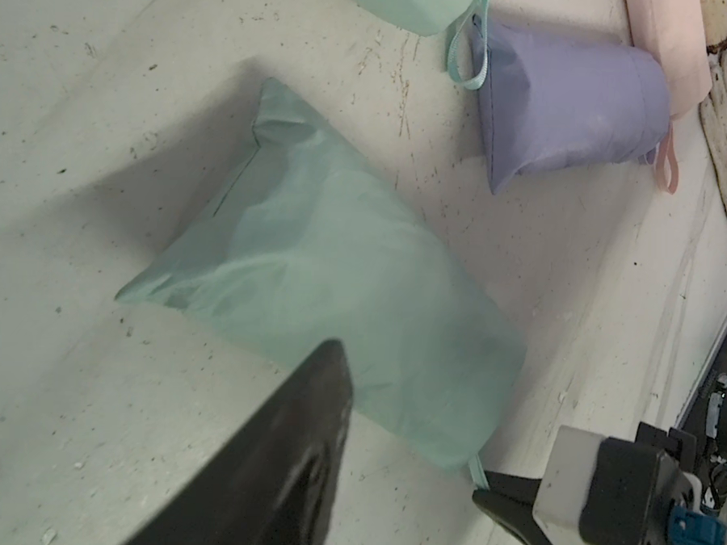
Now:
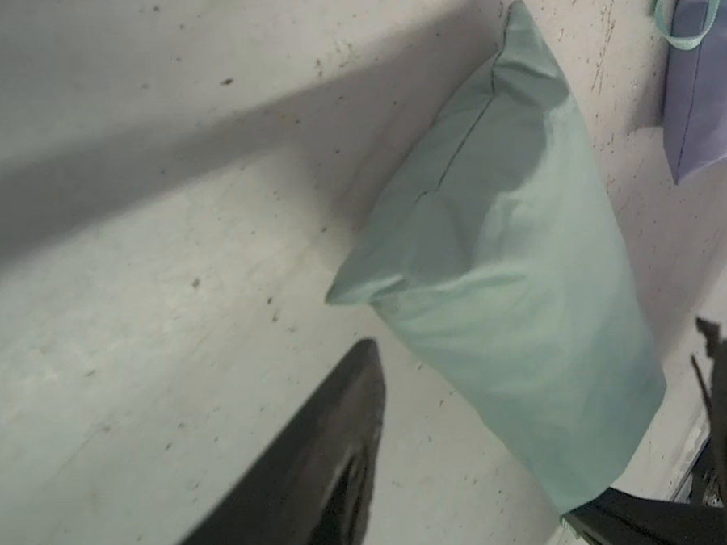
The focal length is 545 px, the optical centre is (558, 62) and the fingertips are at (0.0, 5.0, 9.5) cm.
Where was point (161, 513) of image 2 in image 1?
[54, 485]
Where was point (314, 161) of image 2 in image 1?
[141, 217]
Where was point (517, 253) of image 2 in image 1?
[269, 246]
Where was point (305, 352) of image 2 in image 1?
[161, 360]
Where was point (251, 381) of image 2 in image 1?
[116, 383]
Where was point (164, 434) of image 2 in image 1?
[48, 424]
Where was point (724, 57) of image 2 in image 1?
[508, 87]
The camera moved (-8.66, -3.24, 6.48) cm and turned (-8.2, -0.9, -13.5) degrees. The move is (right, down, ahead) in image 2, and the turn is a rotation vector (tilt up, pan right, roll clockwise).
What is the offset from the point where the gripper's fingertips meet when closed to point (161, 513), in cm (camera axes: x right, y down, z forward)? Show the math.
Match in image 1: (54, 485)
Lens distortion: small
With the camera's turn undone = (54, 485) rotated by (8.2, 0.9, 13.5) degrees = (39, 256)
Shift in y = 256 - 513 = -257 px
Pixels from centre = 256 - 62 = 194 px
Depth = (focal length * move down - pixels from centre * move ahead) / shift = (545 * (-3.24) - 194 * 6.48) / (-257) = (-1765.8 - 1257.12) / (-257) = -3022.92 / (-257) = 11.8 cm
Right of the camera: about -8.6 cm
Down from the camera: about 9.2 cm
From the fingertips = (right, down, depth) - fingertips = (-8.6, 9.2, 11.8) - (0.0, 5.0, 9.5) = (-8.6, 4.2, 2.3) cm
Would closing now pinch that exact spot? no
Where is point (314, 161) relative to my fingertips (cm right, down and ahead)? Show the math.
Match in image 1: (141, 217)
Lens distortion: small
With the camera's turn undone = (141, 217) rotated by (8.2, 0.9, 13.5) degrees = (146, 38)
Shift in x = 146 - 314 = -168 px
Pixels from centre = 146 - 558 = -412 px
Depth = (focal length * move right - pixels from centre * move ahead) / shift = (545 * (-8.66) - (-412) * 6.48) / (-168) = (-4719.7 - (-2669.76)) / (-168) = -2049.94 / (-168) = 12.2 cm
Right of the camera = (x - centre x) * depth / focal length = (314 - 558) * 12.2 / 545 = -5.5 cm
Down from the camera = (y - centre y) * depth / focal length = (161 - 62) * 12.2 / 545 = 2.2 cm
From the fingertips = (right, down, depth) - fingertips = (-5.5, 2.2, 12.2) - (0.0, 5.0, 9.5) = (-5.5, -2.8, 2.7) cm
Would closing now pinch that exact spot? no
